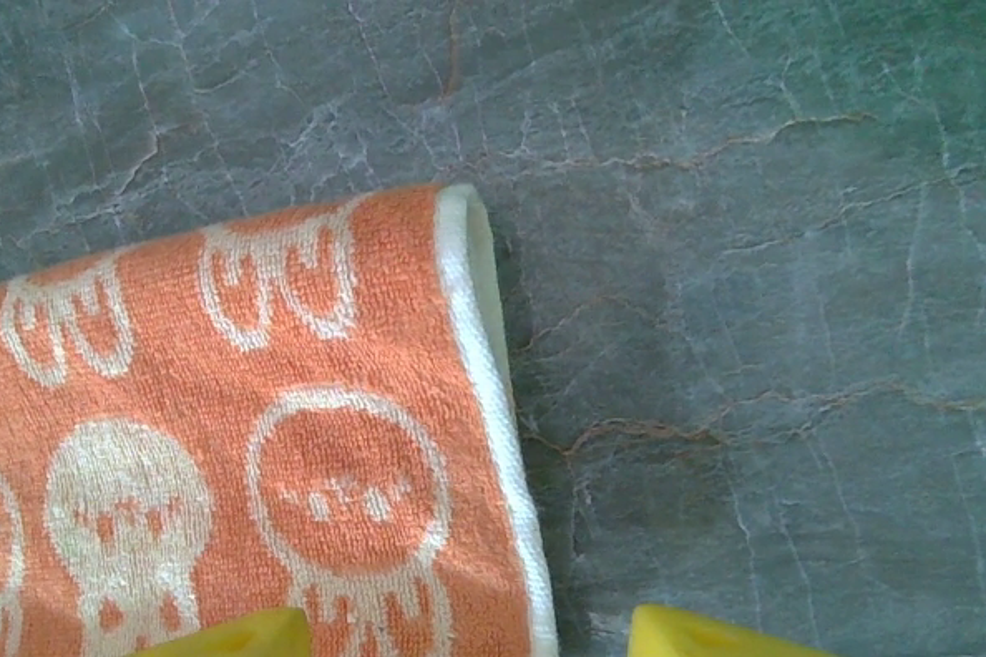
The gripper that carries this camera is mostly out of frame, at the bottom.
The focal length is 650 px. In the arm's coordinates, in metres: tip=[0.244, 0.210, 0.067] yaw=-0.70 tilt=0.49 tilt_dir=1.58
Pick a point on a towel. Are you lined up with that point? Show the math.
Towel: at (214, 423)
Spot straight below the gripper: (530, 556)
Gap right in the picture ≈ -0.072 m
Gap up in the picture ≈ 0.024 m
Picture right, in the arm's axes = (cos(yaw), sin(yaw)) = (cos(-0.70), sin(-0.70)) = (0.765, -0.644)
Picture up, in the arm's axes = (-sin(yaw), cos(yaw)) = (0.644, 0.765)
Move = gap right * picture right + gap up * picture up = -0.072 * (0.765, -0.644) + 0.024 * (0.644, 0.765) = (-0.040, 0.065) m
Goal = tip + move = (0.244, 0.210) + (-0.040, 0.065) = (0.204, 0.275) m
Length of the move = sqrt((-0.040)^2 + 0.065^2) = 0.076 m
Lined up (within 0.02 m)? 0.076 >= 0.02, so no
